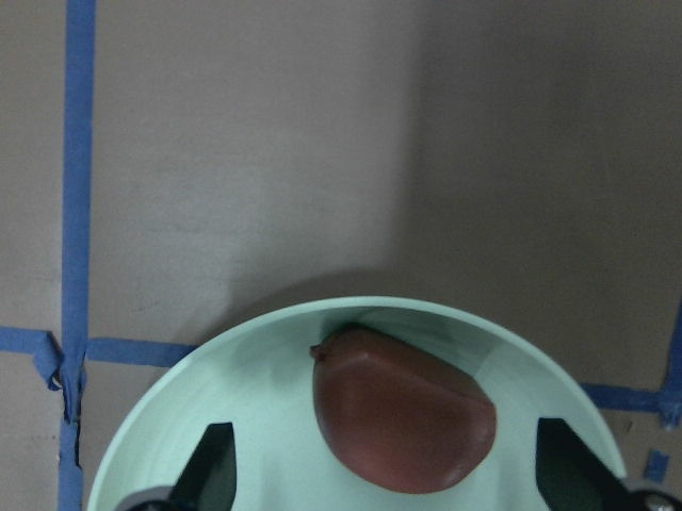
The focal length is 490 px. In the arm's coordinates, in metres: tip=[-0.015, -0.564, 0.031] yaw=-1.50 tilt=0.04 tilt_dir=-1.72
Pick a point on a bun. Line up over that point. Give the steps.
Bun: pixel (404, 425)
Spot straight below the gripper: (382, 434)
Gap right in the image: about 0.006 m
Gap up in the image: about 0.006 m
Image right, in the arm's axes = (cos(yaw), sin(yaw)) = (cos(-1.50), sin(-1.50)) = (0.071, -0.997)
Image up, in the arm's axes = (-sin(yaw), cos(yaw)) = (0.997, 0.071)
Move = gap right * image right + gap up * image up = 0.006 * (0.071, -0.997) + 0.006 * (0.997, 0.071) = (0.006, -0.006) m
Target = tip + move = (-0.015, -0.564) + (0.006, -0.006) = (-0.009, -0.570) m
Length of the move = sqrt(0.006^2 + (-0.006)^2) = 0.008 m
Lined up already (within 0.02 m)? 0.008 < 0.02, so yes
